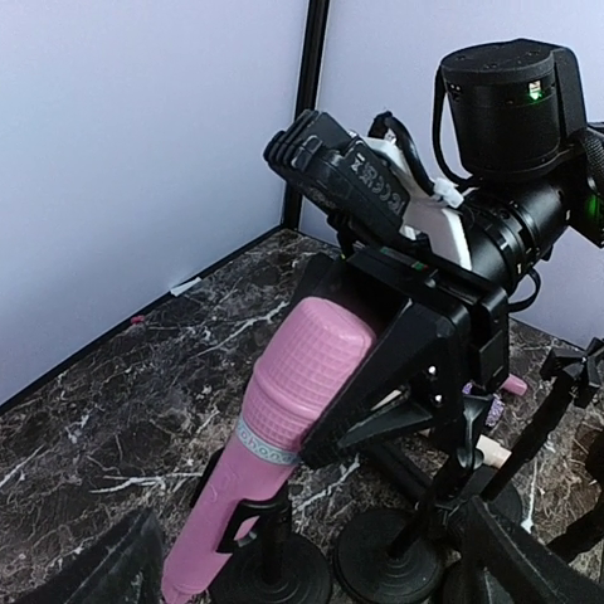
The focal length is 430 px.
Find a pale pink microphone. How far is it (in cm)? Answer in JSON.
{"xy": [320, 345], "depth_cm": 16.8}
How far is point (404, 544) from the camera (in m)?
0.329
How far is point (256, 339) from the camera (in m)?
0.616
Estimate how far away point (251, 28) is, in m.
0.609
